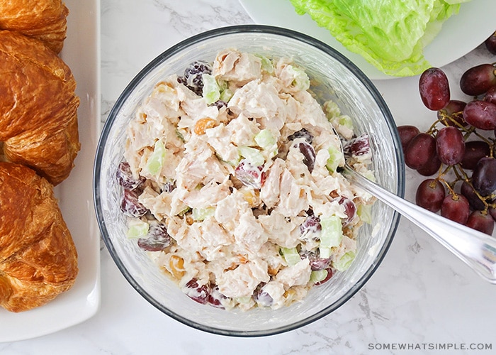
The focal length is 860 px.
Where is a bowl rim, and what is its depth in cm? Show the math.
Pixel: (178, 50)
Edges: (235, 335), (256, 24)
Size in pixels = sqrt((256 - 235)**2 + (335 - 24)**2) = 312 px
True size ~ 21.7 cm
Distance from the camera = focal length * true size / size in pixels = 860 * 21.7 / 312 = 59.8 cm
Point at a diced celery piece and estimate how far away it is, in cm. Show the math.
Pixel: (156, 158)
Edges: (152, 174), (161, 140)
Size in pixels = sqrt((161 - 152)**2 + (174 - 140)**2) = 35 px
True size ~ 2.4 cm
Distance from the camera = focal length * true size / size in pixels = 860 * 2.4 / 35 = 59.0 cm
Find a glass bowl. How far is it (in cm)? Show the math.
Pixel: (325, 86)
Edges: (151, 302), (348, 61)
Size in pixels = sqrt((348 - 151)**2 + (302 - 61)**2) = 311 px
True size ~ 22.5 cm
Distance from the camera = focal length * true size / size in pixels = 860 * 22.5 / 311 = 62.2 cm
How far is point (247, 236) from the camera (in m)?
0.574
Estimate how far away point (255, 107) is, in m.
0.576
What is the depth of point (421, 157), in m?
0.650
